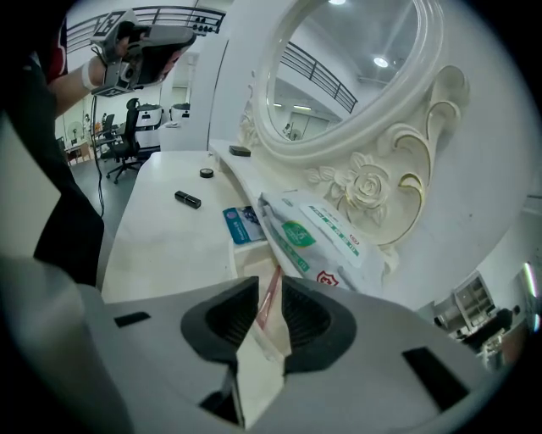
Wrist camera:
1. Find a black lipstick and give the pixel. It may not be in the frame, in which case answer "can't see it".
x=187, y=199
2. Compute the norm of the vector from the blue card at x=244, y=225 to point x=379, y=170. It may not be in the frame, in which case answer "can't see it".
27.6 cm.
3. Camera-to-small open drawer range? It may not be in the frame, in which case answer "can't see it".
17.9 cm.
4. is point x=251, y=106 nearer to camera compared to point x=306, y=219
Nope.
